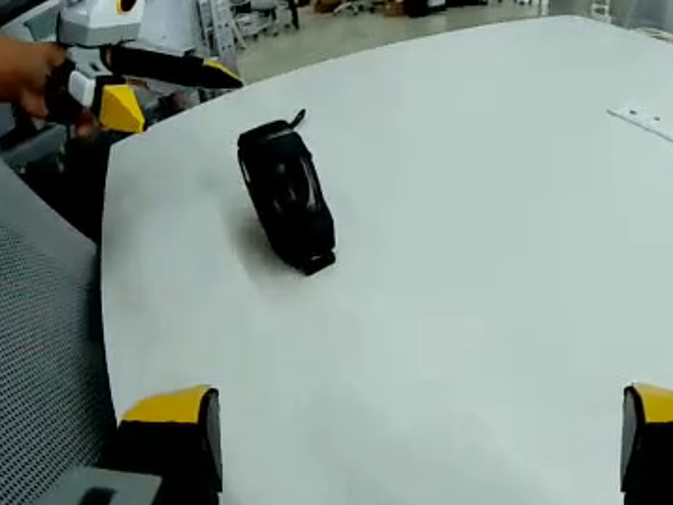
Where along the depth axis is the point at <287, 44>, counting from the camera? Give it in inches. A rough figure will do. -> 146 inches
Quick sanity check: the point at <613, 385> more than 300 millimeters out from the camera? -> No
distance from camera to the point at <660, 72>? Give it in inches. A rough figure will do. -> 19 inches
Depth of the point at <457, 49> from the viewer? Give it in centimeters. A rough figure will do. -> 62 centimeters
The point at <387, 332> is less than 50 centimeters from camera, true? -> Yes
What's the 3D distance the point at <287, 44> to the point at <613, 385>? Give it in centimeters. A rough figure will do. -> 423 centimeters
